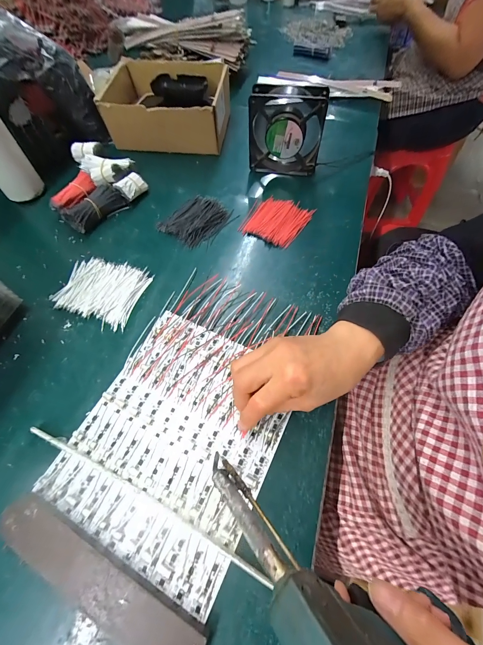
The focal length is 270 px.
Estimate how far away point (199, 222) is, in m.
0.433
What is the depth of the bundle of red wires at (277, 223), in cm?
43.5
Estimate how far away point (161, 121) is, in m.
0.505
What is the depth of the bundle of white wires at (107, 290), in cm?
38.3
